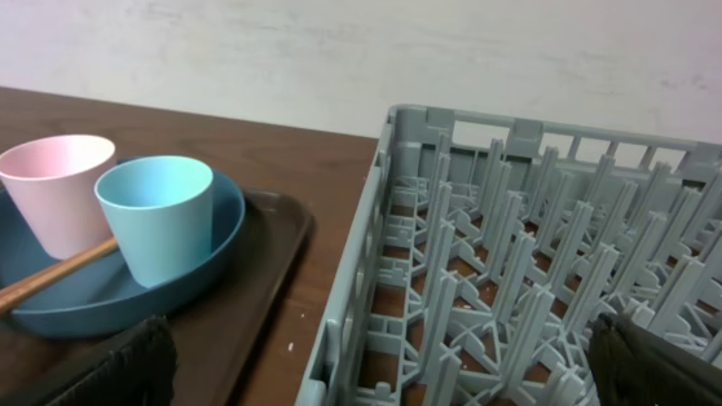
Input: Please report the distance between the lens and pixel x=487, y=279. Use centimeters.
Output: About 35.2cm.
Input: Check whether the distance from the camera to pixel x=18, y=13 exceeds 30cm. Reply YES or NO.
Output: YES.
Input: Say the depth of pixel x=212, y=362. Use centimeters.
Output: About 28.0cm.
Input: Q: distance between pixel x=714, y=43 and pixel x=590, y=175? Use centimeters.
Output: About 25.3cm.
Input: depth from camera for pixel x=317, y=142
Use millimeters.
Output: About 591mm.
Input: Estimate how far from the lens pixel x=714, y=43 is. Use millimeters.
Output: About 487mm.
